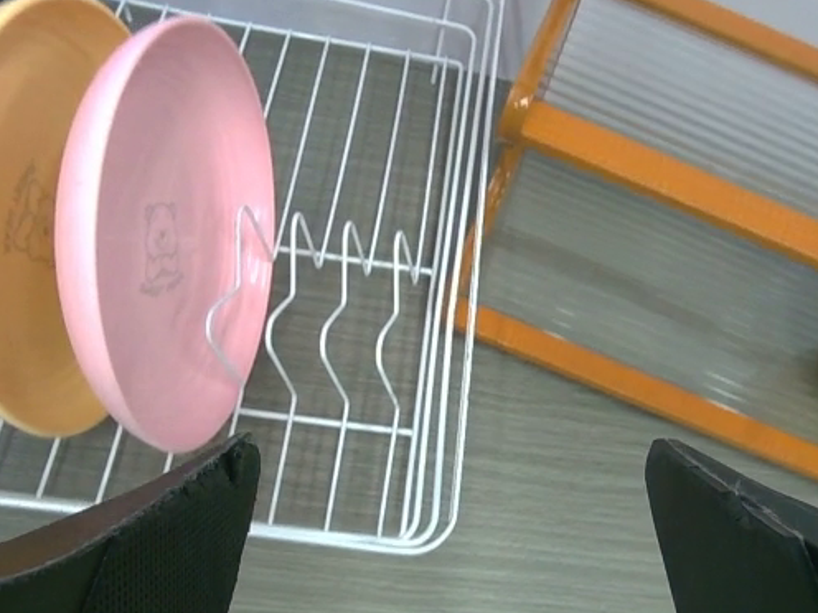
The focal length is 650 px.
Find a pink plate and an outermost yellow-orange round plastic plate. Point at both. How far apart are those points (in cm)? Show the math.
Pink plate: pixel (165, 165), depth ≈ 30.1 cm
Outermost yellow-orange round plastic plate: pixel (22, 63), depth ≈ 26.5 cm
Offset in the image plane ≈ 5.2 cm
Depth offset = 30.1 − 26.5 = 3.6 cm
Distance = √(offset in the image plane² + depth offset²) = √(5.2² + 3.6²) = 6.3 cm
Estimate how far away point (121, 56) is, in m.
0.230
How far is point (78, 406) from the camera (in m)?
0.318
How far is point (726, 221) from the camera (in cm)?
31.8
